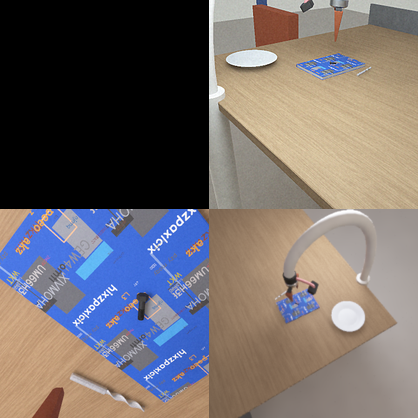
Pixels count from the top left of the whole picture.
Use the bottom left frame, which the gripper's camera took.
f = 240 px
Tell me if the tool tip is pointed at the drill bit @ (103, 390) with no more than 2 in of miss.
No
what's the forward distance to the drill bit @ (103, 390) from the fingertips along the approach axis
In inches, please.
4.1
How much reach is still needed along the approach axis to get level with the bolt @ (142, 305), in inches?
3.8
